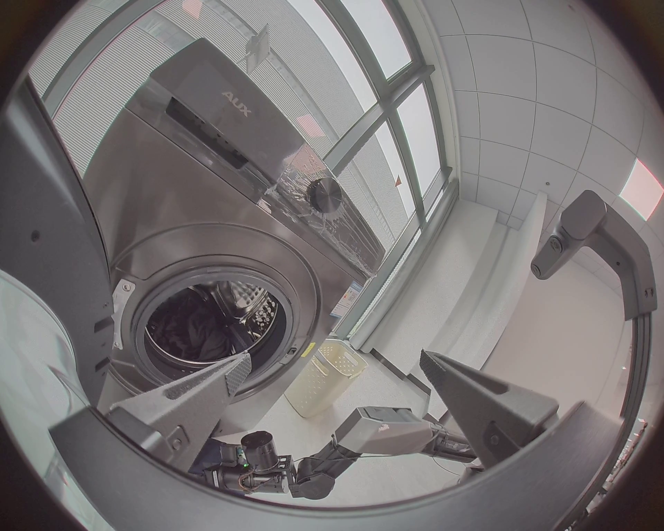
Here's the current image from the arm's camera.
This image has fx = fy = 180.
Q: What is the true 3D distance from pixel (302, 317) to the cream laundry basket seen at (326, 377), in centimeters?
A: Looks like 50.6 centimeters.
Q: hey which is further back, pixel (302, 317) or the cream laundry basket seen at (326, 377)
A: It's the cream laundry basket seen at (326, 377).
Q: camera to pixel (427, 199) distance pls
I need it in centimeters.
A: Somewhere near 216.6 centimeters.
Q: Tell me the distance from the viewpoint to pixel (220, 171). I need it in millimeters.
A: Pixel (220, 171) sits about 183 millimeters away.
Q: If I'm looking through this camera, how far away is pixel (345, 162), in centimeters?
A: Close to 103.2 centimeters.
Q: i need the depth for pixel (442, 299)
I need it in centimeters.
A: Depth: 211.2 centimeters.
